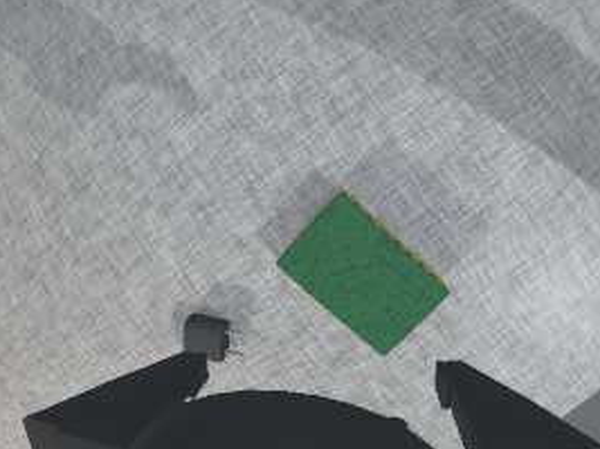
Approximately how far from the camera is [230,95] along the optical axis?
0.326 m

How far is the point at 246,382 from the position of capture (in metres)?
0.365

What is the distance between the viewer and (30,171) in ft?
1.195

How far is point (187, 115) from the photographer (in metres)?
0.333

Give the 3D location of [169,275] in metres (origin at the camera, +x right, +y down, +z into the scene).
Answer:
(-0.109, 0.043, 0.358)

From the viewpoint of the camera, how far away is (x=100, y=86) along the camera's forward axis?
1.117ft

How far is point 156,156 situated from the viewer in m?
0.343

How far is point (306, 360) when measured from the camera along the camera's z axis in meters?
0.354

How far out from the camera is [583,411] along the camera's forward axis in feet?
3.284
